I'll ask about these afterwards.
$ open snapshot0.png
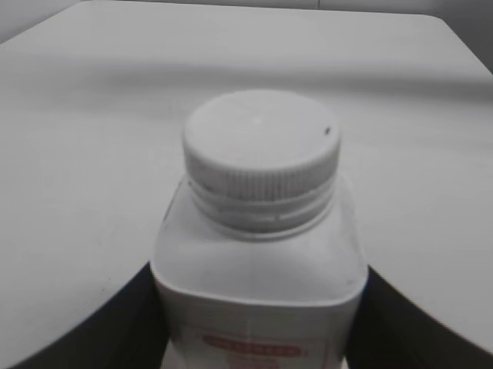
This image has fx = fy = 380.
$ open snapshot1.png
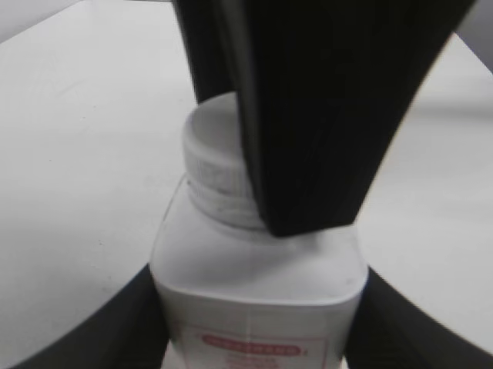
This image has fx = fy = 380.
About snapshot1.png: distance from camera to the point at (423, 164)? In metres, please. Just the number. 0.282
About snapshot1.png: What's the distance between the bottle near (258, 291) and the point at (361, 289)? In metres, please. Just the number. 0.027
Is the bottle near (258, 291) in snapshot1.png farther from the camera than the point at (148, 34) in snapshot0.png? nope
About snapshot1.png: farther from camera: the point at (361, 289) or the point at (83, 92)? point at (83, 92)
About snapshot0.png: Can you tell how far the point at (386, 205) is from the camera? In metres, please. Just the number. 0.248
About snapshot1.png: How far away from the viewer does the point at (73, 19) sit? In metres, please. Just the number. 0.557
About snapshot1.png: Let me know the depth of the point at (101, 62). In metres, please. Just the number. 0.437
